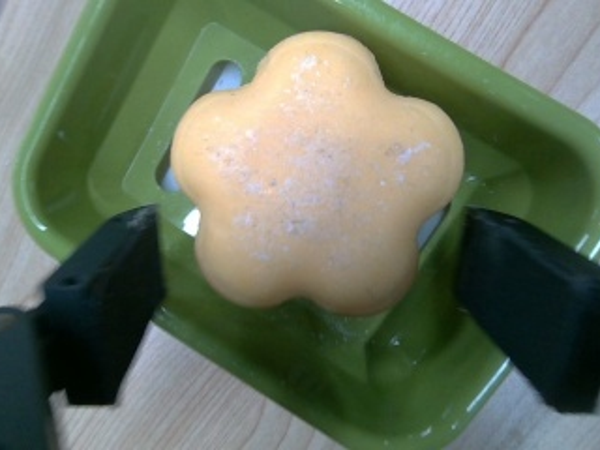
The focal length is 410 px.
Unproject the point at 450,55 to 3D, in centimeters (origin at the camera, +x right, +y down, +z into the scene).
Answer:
(3.1, -3.6, 8.8)

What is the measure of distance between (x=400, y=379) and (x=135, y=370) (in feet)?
0.294

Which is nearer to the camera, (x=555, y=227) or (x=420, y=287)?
(x=555, y=227)

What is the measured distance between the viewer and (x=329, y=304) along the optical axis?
8.8cm

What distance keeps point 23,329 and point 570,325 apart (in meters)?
0.083

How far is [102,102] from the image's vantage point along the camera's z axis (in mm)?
104

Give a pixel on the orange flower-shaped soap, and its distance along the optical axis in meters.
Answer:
[317,173], 0.074 meters

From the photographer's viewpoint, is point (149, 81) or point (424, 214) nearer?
point (424, 214)

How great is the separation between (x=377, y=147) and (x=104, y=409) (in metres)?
0.136

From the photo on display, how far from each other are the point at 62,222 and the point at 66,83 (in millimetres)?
34

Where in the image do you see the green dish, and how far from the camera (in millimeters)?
[75, 113], 99 millimeters

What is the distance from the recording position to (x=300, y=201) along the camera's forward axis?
0.243ft

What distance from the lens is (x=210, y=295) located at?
0.367 feet

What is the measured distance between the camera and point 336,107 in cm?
7.3

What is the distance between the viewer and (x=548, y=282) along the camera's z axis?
0.068 m

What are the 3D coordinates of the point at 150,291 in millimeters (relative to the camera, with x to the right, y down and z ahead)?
(-32, 14, 84)

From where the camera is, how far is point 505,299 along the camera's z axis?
7.9cm

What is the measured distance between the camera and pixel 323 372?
110 millimetres

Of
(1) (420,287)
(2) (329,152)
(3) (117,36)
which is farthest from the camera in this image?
(1) (420,287)
